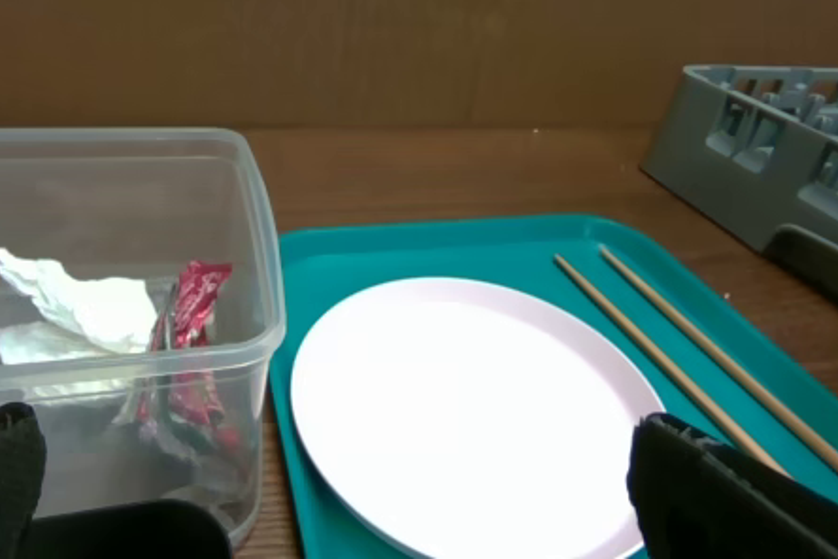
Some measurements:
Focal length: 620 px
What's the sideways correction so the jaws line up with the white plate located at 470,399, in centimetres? right: 6.9 centimetres
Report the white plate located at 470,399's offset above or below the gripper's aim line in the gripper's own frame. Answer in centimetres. down: 15.1 centimetres
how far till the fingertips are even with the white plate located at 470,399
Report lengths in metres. ~0.174 metres
